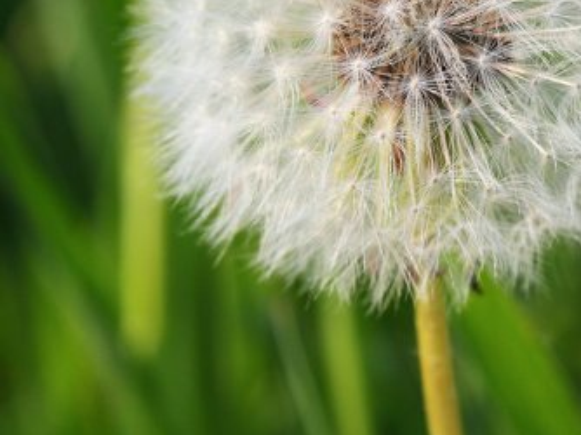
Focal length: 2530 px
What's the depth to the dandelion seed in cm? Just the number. 19.9
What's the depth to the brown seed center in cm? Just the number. 20.0
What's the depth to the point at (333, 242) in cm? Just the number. 19.9
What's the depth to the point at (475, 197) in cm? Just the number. 19.6
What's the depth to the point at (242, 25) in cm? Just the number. 21.2
